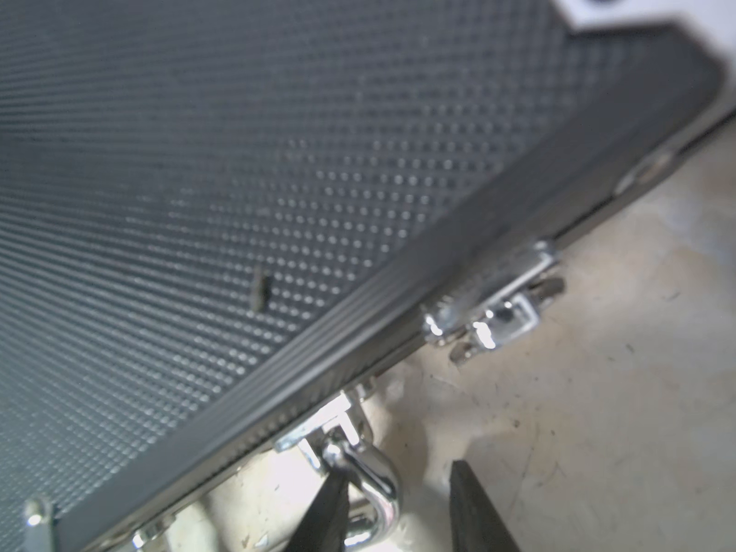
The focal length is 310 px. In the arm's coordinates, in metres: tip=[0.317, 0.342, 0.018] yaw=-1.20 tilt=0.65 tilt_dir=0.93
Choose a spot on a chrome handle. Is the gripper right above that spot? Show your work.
Chrome handle: at (377, 477)
Where the gripper would land: (412, 454)
Error right in the picture ~ -0.008 m
Error up in the picture ~ -0.005 m
Picture right, in the arm's axes = (cos(yaw), sin(yaw)) = (cos(-1.20), sin(-1.20)) = (0.362, -0.932)
Picture up, in the arm's axes = (-sin(yaw), cos(yaw)) = (0.932, 0.362)
Move = error right * picture right + error up * picture up = -0.008 * (0.362, -0.932) + (-0.005) * (0.932, 0.362) = (-0.008, 0.006) m
New position = tip + move = (0.317, 0.342) + (-0.008, 0.006) = (0.309, 0.348) m
Length of the move = sqrt((-0.008)**2 + 0.006**2) = 0.010 m
Lined up (within 0.02 m)? 0.010 < 0.02, so yes
